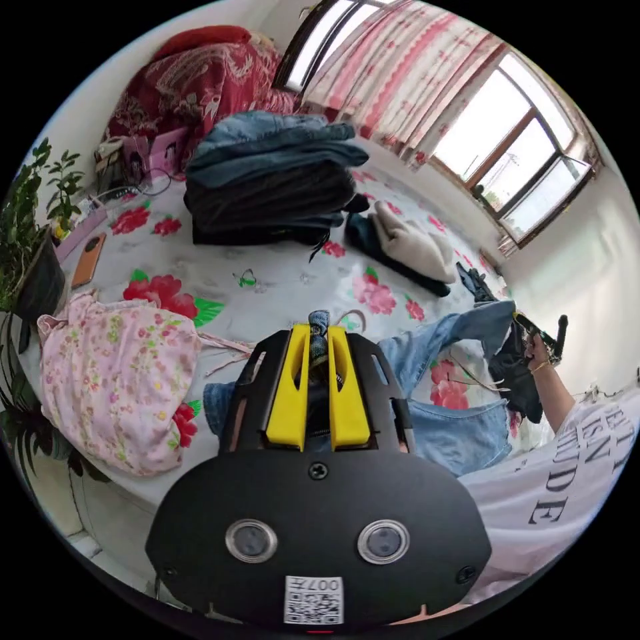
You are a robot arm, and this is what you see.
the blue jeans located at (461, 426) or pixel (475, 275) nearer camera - the blue jeans located at (461, 426)
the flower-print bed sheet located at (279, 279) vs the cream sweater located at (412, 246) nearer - the flower-print bed sheet
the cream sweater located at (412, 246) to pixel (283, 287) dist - 404 mm
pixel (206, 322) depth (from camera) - 298 mm
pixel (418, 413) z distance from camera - 351 mm
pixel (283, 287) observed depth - 394 mm
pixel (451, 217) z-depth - 1353 mm
